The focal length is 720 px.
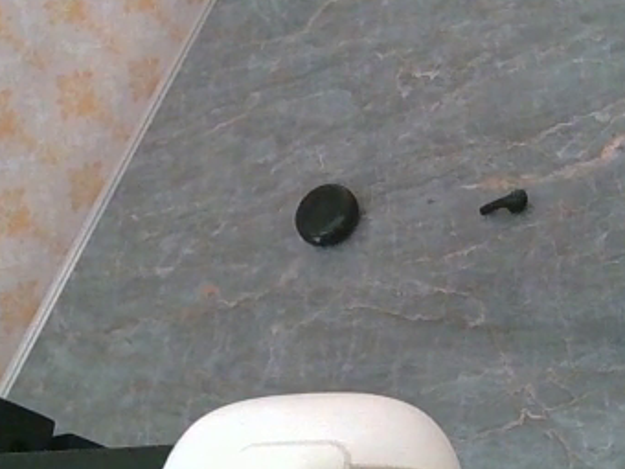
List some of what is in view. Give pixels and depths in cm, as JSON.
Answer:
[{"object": "tiny black earbud", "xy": [504, 205], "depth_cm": 46.8}]

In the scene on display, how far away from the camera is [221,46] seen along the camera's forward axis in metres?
0.732

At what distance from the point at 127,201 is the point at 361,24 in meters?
0.269

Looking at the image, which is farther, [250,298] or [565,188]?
[250,298]

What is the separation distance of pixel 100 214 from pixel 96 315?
0.116 m

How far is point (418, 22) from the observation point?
0.605 meters

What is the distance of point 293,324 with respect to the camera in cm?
51.5

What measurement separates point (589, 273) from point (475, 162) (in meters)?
0.122

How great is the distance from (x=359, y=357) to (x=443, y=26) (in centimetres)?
28.6

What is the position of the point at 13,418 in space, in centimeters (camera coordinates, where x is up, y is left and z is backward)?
(-4.2, 6.7, -16.4)

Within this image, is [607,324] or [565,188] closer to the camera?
[607,324]

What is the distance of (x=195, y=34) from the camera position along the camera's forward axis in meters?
0.768

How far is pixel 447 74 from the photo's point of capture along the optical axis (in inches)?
22.07

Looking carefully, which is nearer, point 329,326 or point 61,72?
point 329,326

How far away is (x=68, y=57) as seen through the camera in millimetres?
750

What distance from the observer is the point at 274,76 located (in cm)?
66.6

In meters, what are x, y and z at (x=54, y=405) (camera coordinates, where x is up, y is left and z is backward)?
(-0.141, 0.212, -0.598)

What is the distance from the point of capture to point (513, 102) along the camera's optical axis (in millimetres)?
515
